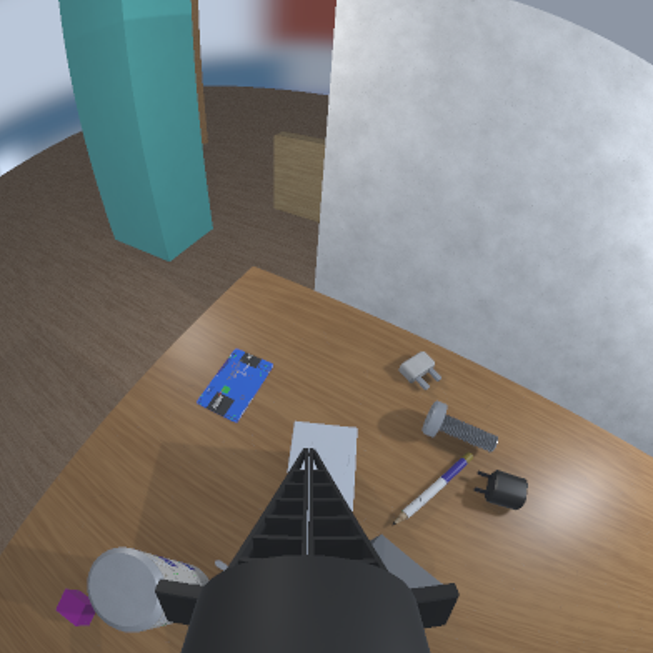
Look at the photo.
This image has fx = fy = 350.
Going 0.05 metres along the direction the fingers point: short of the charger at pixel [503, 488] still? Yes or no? yes
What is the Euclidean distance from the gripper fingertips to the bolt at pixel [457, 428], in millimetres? I estimate 226 millimetres.
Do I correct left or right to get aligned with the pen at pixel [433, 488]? Pretty sure it's right.
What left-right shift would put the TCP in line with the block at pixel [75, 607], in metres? Roughly 0.208 metres to the left.
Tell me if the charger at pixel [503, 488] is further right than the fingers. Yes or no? yes
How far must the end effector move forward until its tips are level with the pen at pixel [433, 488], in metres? 0.114 metres from the fingertips.
